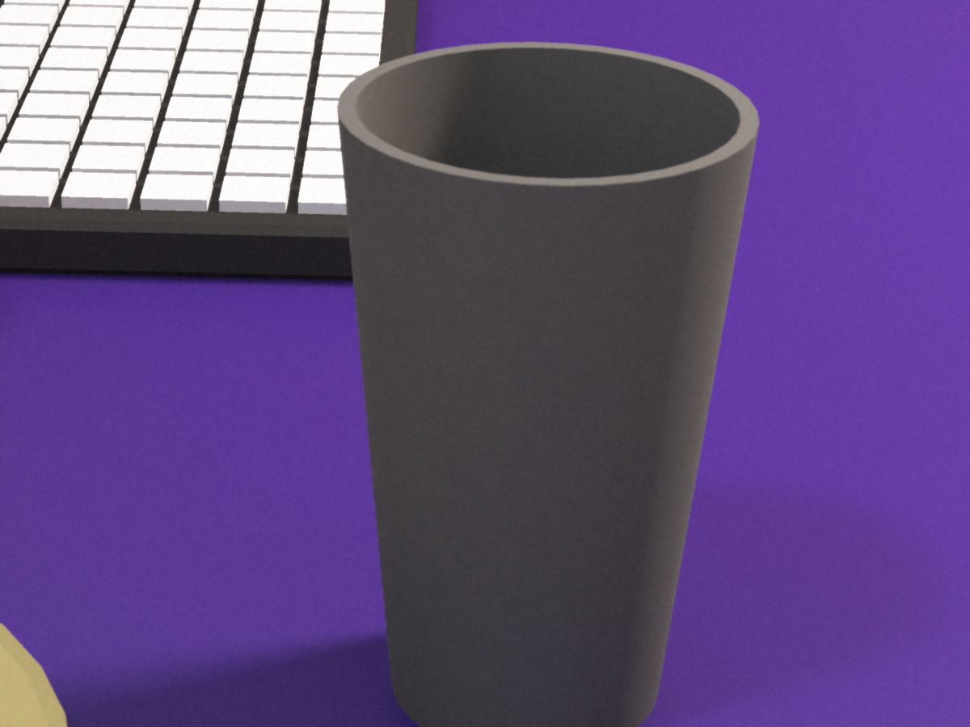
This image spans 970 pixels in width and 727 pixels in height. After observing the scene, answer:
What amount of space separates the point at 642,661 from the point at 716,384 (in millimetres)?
146

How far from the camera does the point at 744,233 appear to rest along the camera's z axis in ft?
2.20

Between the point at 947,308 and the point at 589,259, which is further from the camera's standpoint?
the point at 947,308

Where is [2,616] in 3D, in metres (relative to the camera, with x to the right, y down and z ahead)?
(-0.090, 0.047, 0.490)

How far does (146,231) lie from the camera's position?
629mm

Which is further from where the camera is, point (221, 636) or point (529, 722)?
point (221, 636)

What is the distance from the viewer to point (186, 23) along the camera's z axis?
0.77m

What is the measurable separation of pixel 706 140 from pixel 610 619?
3.24 inches

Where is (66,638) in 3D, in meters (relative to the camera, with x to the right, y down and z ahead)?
(-0.077, 0.051, 0.484)

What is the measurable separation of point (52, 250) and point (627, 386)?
0.816 feet

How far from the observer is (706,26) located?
0.82m

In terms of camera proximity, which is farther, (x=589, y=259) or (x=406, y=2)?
(x=406, y=2)

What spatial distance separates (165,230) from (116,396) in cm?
6.6

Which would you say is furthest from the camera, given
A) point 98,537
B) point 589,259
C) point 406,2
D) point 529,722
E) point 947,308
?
point 406,2

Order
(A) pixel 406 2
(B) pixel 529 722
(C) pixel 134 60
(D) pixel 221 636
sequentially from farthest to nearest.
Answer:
(A) pixel 406 2
(C) pixel 134 60
(D) pixel 221 636
(B) pixel 529 722

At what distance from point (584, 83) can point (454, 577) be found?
0.09m

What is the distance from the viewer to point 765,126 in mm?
744

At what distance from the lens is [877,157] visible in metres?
0.72

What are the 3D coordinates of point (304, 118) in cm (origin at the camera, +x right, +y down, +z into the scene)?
(-4.8, -6.5, 69.8)

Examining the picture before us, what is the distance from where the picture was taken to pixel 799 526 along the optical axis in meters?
0.53

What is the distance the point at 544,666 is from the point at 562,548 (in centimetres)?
2.4

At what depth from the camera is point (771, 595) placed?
1.658ft

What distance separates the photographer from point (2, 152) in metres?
0.66
